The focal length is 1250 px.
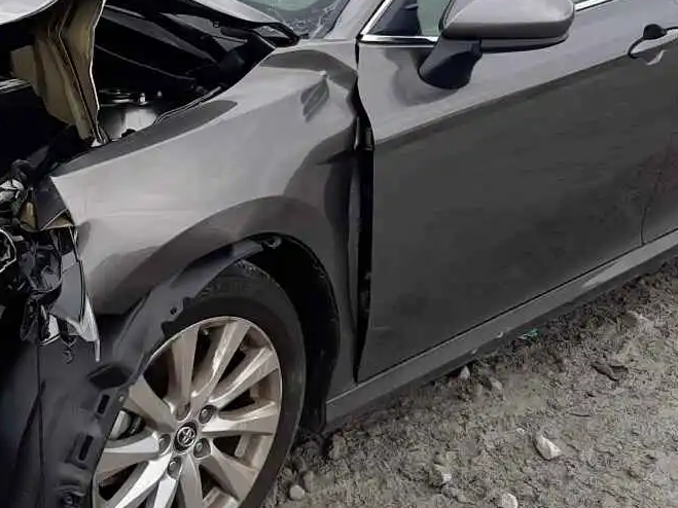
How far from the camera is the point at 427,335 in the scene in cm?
328

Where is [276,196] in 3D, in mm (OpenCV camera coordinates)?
(-137, -124, 2713)

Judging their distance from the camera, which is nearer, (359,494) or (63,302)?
(63,302)

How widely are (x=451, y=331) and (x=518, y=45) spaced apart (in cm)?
81

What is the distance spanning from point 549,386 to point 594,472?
0.45 meters

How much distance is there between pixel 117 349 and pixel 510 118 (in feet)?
4.26

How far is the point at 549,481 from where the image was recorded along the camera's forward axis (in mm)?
3579

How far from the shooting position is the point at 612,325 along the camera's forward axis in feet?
14.8

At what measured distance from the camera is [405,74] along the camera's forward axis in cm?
299

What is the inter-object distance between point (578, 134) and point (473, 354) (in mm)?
665

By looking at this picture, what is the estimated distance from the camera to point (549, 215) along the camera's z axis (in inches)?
138

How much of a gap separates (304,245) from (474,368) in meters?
1.39

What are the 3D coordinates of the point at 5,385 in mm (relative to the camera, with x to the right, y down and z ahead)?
(-650, 258, 2400)

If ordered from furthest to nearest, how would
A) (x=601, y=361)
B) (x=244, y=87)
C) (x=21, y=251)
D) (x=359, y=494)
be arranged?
(x=601, y=361) → (x=359, y=494) → (x=244, y=87) → (x=21, y=251)

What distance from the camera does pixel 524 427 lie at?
12.5 feet

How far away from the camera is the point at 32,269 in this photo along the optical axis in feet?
7.55

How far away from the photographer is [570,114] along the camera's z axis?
11.3 feet

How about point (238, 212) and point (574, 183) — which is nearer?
point (238, 212)

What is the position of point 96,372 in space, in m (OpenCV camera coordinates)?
(-0.48, 0.23, 2.43)

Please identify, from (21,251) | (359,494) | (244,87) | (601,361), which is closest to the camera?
(21,251)

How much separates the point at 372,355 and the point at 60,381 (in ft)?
3.14

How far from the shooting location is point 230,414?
2.87m

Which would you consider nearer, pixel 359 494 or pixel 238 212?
pixel 238 212
